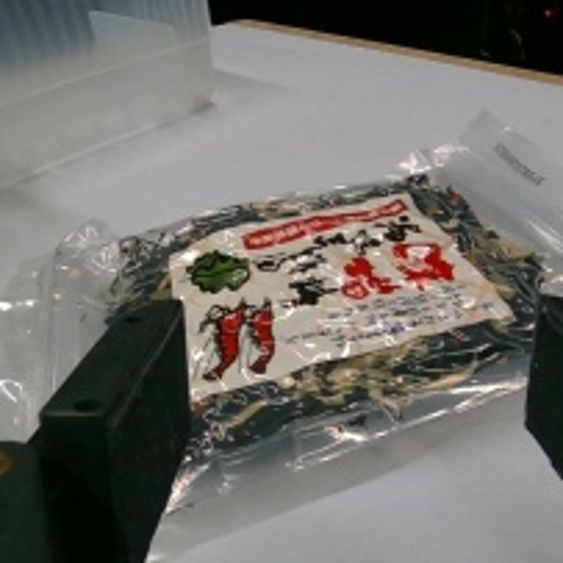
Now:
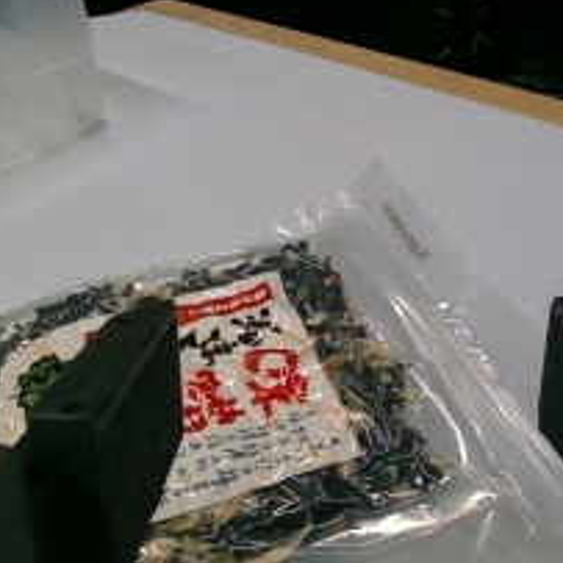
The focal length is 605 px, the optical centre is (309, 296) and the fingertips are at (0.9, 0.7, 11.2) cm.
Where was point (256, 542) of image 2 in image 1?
[434, 370]
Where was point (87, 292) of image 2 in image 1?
[233, 210]
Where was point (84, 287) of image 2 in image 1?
[229, 207]
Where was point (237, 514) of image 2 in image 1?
[410, 353]
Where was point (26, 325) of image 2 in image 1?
[183, 234]
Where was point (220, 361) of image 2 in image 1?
[370, 252]
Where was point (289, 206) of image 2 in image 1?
[401, 153]
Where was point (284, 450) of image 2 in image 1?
[442, 311]
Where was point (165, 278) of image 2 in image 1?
[303, 200]
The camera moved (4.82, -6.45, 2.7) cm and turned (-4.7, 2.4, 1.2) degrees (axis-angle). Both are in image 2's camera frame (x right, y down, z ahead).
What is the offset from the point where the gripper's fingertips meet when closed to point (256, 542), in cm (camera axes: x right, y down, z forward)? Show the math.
Same point in image 1: (434, 370)
Lens distortion: small
With the camera's turn undone = (434, 370) rotated by (4.7, -2.4, -1.2) degrees = (408, 317)
Shift in y = 317 - 542 = -225 px
Pixels from centre = 317 - 296 = 21 px
Depth = (focal length * move down - pixels from centre * move ahead) / shift = (605 * (-6.45) - 21 * 2.7) / (-225) = (-3902.25 - 56.7) / (-225) = -3958.95 / (-225) = 17.6 cm
Right of the camera = (x - centre x) * depth / focal length = (256 - 309) * 17.6 / 605 = -1.5 cm
Down from the camera = (y - centre y) * depth / focal length = (542 - 296) * 17.6 / 605 = 7.2 cm
Offset = (right, down, depth) - fingertips = (-1.5, 7.2, 17.6) - (0.9, 0.7, 11.2) = (-2.4, 6.5, 6.4) cm
Between the fingers? no
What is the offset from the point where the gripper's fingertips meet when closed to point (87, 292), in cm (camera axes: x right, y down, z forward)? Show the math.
Same point in image 1: (233, 210)
Lens distortion: small
With the camera's turn undone = (233, 210) rotated by (4.7, -2.4, -1.2) degrees = (203, 160)
Shift in y = 160 - 292 = -132 px
Pixels from centre = 160 - 296 = -136 px
Depth = (focal length * move down - pixels from centre * move ahead) / shift = (605 * (-6.45) - (-136) * 2.7) / (-132) = (-3902.25 - (-367.2)) / (-132) = -3535.05 / (-132) = 26.8 cm
Right of the camera = (x - centre x) * depth / focal length = (87 - 309) * 26.8 / 605 = -9.8 cm
Down from the camera = (y - centre y) * depth / focal length = (292 - 296) * 26.8 / 605 = -0.2 cm
Offset = (right, down, depth) - fingertips = (-9.8, -0.2, 26.8) - (0.9, 0.7, 11.2) = (-10.7, -0.9, 15.6) cm
Between the fingers? no
